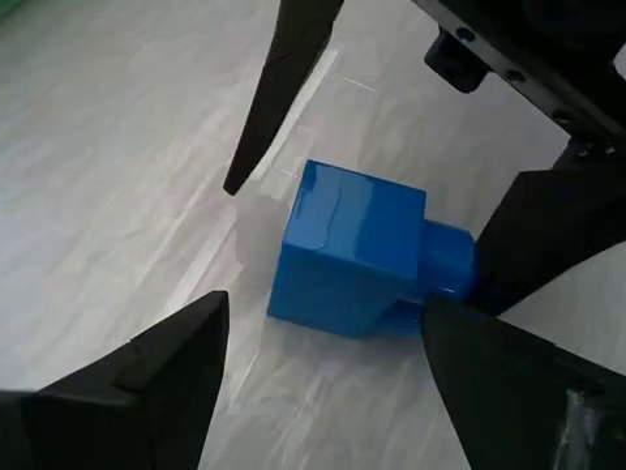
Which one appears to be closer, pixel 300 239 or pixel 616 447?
pixel 616 447

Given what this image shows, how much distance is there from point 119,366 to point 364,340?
12.1 cm

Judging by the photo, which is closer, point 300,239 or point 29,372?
point 300,239

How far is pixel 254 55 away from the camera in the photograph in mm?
235

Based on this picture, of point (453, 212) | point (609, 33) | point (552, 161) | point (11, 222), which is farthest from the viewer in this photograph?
point (552, 161)

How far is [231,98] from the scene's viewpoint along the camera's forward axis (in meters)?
0.22

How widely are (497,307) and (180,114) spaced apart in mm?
166

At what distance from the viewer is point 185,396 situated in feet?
0.24

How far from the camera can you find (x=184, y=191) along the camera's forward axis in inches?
7.41

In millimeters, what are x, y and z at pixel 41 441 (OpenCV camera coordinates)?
(-26, 20, 37)

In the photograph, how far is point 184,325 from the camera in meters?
0.08

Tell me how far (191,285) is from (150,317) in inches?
0.80

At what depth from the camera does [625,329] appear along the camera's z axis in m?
0.20

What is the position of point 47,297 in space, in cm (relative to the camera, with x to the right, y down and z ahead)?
(-10.5, 2.4, 15.7)

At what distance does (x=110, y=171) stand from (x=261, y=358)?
0.357 feet

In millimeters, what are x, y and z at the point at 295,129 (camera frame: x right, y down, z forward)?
(-9, -53, 215)

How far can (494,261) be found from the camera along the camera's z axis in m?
0.14

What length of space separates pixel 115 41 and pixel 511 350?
0.792 ft

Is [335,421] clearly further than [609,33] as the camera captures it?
Yes

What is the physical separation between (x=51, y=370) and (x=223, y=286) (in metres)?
0.07

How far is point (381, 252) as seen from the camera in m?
0.12

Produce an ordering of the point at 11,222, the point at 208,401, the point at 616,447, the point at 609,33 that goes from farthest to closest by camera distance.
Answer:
1. the point at 11,222
2. the point at 609,33
3. the point at 208,401
4. the point at 616,447

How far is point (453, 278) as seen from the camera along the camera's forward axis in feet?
0.40
